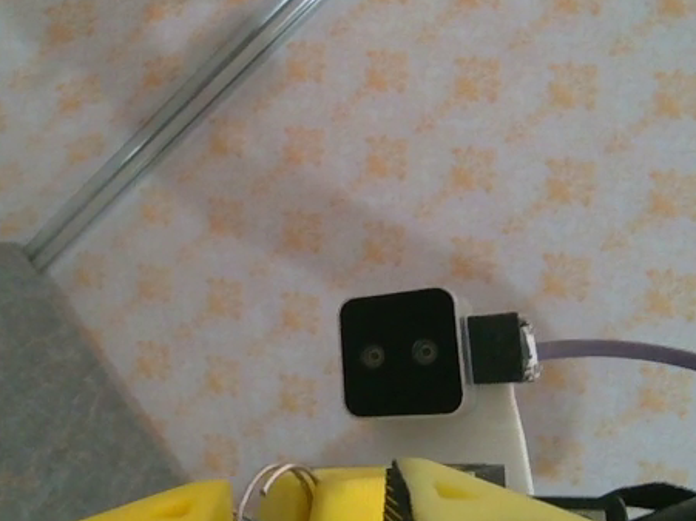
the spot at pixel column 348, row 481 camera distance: 0.111 meters
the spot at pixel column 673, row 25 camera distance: 0.596 meters
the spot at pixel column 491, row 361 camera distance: 0.197 meters
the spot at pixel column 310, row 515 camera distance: 0.108 meters
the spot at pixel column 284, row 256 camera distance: 0.689 meters
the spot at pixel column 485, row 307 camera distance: 0.641 meters
